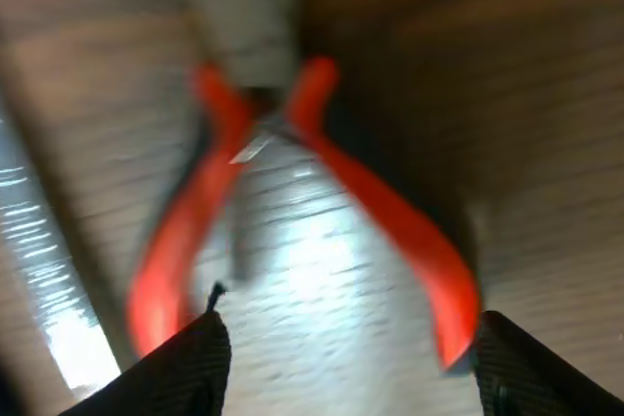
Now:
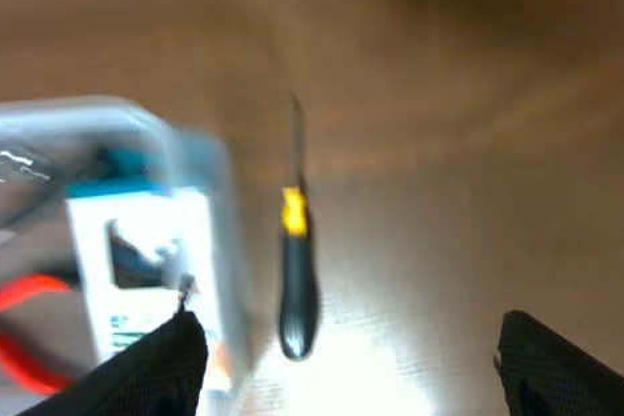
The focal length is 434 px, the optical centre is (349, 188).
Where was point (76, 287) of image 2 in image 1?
out of view
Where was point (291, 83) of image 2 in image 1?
out of view
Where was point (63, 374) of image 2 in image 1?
out of view
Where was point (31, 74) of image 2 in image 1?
out of view
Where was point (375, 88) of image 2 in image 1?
out of view
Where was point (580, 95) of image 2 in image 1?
out of view
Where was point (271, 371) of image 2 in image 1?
out of view
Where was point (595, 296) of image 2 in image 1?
[611, 366]
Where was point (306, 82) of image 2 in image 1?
out of view
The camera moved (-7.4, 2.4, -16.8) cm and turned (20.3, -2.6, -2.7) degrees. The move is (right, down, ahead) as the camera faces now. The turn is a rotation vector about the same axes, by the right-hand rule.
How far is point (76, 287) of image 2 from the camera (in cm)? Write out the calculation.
Same point in image 1: out of view, so can't triangulate
Depth ≈ 27.7 cm
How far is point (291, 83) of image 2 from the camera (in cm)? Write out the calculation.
Same point in image 1: out of view, so can't triangulate
Depth ≈ 25.4 cm
